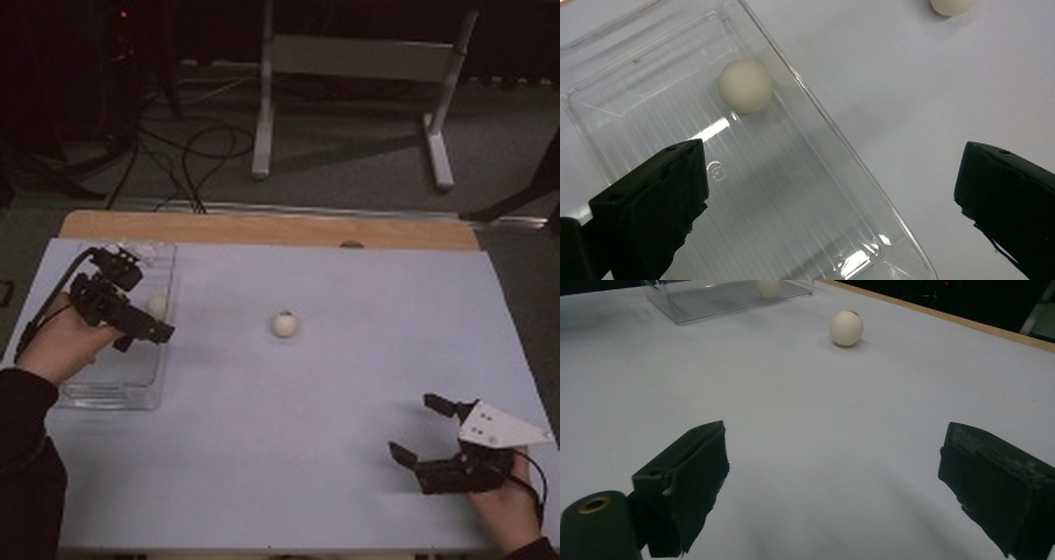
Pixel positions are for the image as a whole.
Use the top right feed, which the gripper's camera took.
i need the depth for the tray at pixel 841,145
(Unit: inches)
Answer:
8.3 in
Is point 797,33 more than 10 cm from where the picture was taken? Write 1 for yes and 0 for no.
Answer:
1
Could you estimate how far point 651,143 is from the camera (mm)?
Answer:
204 mm
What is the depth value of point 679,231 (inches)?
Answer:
2.8 in
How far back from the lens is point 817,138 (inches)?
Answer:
8.3 in
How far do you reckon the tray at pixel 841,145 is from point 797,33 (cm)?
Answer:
10.7 cm
